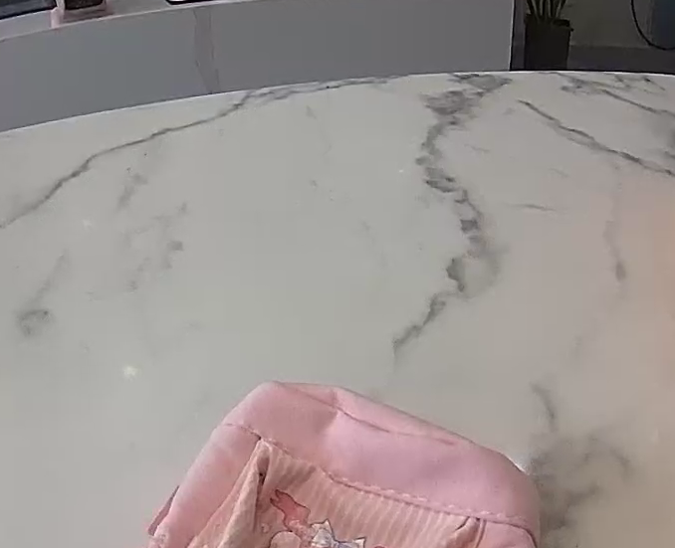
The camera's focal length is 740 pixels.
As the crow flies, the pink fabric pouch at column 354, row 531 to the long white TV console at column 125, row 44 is 144.9 centimetres.
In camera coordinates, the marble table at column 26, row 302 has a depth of 31.1 centimetres.
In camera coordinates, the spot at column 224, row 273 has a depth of 33.3 centimetres.
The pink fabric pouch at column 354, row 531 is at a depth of 17.0 centimetres.
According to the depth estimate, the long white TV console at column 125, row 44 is 144.3 centimetres from the camera.
